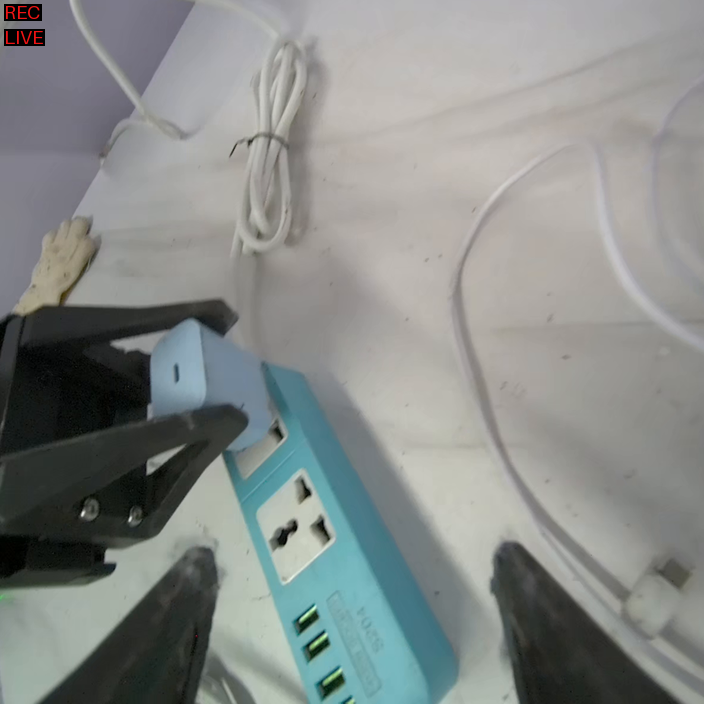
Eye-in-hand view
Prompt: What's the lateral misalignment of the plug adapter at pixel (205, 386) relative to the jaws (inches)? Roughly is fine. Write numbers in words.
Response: Left by two inches.

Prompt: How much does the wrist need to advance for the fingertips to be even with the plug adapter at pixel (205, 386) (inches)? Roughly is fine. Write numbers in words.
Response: Three inches.

